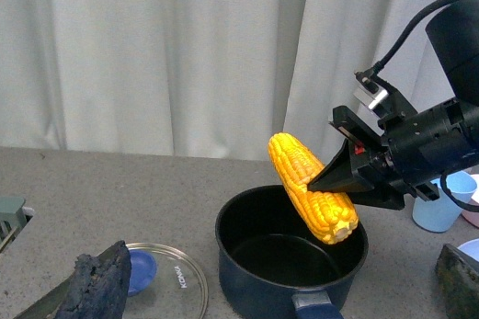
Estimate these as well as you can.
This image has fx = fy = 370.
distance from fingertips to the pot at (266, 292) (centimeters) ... 26
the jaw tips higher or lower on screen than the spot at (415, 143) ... lower
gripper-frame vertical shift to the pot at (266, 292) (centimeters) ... 20 down
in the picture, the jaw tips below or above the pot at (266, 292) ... above
